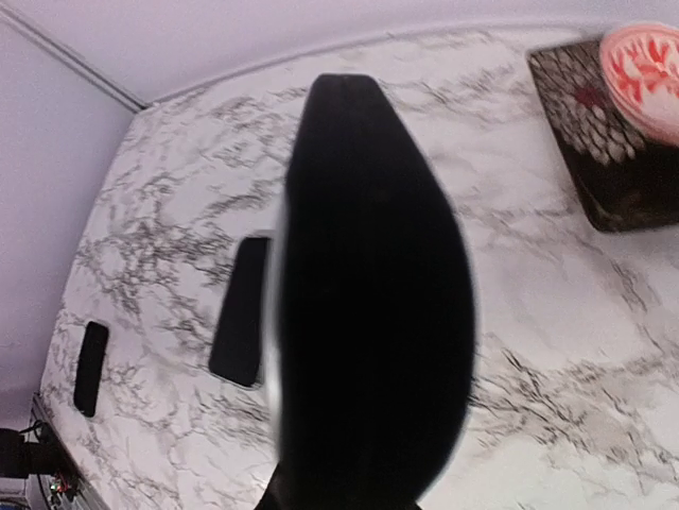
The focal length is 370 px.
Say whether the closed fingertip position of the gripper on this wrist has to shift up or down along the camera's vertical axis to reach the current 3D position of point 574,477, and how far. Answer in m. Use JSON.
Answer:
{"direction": "down", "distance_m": 0.100}

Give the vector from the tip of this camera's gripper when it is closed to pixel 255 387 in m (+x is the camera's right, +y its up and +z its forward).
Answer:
(-0.072, -0.076, 0.231)

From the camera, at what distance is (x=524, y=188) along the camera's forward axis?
264mm

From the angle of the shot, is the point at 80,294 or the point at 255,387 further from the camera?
the point at 80,294

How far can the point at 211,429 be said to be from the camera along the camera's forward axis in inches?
13.11

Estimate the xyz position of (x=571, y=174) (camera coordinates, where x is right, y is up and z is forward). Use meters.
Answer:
(0.182, 0.058, 0.231)

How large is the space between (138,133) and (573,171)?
785mm

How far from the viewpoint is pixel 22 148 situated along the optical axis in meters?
0.567

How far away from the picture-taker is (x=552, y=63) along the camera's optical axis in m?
0.261

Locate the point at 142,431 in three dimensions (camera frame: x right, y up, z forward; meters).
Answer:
(-0.238, -0.227, 0.383)

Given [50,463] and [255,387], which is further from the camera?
[50,463]

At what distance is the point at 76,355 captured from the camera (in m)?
0.533

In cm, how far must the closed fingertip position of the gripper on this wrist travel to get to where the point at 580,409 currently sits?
20.2

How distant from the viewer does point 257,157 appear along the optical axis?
43.9 centimetres

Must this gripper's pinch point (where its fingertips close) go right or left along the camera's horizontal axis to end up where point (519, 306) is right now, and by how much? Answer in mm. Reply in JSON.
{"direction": "right", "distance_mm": 135}

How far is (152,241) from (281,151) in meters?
0.246

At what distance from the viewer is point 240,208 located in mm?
421

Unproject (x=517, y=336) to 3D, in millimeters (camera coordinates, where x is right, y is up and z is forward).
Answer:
(133, -60, 233)

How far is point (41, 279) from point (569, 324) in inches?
35.56

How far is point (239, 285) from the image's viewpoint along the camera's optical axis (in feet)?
1.204

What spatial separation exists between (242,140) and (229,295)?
221 millimetres

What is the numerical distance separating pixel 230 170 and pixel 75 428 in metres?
0.513

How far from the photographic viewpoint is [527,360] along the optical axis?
223 millimetres

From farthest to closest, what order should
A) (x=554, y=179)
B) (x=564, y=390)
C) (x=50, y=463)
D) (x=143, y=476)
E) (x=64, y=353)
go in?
(x=64, y=353), (x=50, y=463), (x=143, y=476), (x=554, y=179), (x=564, y=390)

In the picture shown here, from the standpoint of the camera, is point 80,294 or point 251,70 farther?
point 80,294

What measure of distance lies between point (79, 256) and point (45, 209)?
139 mm

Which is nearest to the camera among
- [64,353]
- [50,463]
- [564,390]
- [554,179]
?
[564,390]
